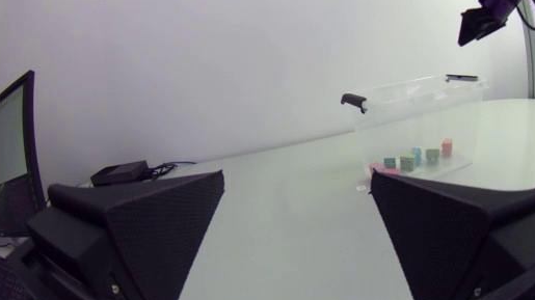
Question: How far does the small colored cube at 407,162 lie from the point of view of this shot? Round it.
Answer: 39 centimeters

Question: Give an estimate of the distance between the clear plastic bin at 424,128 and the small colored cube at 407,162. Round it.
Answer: 7 centimeters

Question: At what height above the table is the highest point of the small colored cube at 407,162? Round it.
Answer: 7 centimeters

